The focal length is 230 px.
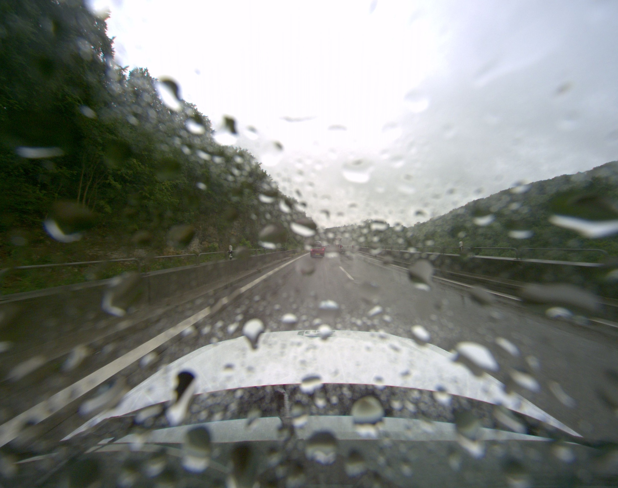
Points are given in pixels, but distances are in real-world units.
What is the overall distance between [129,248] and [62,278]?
787 cm

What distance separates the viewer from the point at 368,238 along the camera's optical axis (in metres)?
72.9

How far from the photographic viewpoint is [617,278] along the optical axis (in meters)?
5.27

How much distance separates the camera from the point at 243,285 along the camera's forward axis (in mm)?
8897

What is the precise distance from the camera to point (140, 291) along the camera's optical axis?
5.20 meters

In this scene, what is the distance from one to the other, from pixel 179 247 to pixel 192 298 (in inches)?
768

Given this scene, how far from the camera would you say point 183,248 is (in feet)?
75.1

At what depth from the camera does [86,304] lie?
154 inches

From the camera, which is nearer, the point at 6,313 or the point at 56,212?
the point at 6,313

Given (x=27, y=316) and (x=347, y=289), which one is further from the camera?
(x=347, y=289)

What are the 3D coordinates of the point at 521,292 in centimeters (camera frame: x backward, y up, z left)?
(-694, -146, -624)

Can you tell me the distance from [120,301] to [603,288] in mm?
10837

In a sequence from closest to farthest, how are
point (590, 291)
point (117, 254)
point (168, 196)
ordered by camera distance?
point (590, 291), point (117, 254), point (168, 196)

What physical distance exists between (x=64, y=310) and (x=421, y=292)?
25.9 ft

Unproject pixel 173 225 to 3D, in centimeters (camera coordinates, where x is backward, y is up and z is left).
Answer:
(-2223, 167, 1348)

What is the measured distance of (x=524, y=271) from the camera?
762 centimetres

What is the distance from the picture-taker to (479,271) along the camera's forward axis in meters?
9.82

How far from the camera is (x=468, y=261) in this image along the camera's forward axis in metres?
10.6

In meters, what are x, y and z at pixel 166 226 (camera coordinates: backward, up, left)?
(-21.65, 1.48, 13.76)

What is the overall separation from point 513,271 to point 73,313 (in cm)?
1174

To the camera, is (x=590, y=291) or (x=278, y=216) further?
(x=278, y=216)

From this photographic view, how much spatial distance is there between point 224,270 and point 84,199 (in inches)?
657

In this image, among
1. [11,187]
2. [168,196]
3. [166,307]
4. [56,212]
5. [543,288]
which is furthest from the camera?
[168,196]
